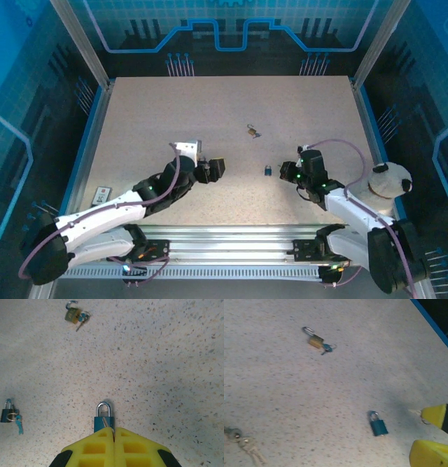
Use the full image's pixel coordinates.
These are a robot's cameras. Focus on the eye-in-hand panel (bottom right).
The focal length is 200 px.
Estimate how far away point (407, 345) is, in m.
0.519
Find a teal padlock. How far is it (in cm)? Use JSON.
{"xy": [379, 424], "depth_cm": 32.6}
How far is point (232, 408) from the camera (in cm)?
26.0
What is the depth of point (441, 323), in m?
0.677
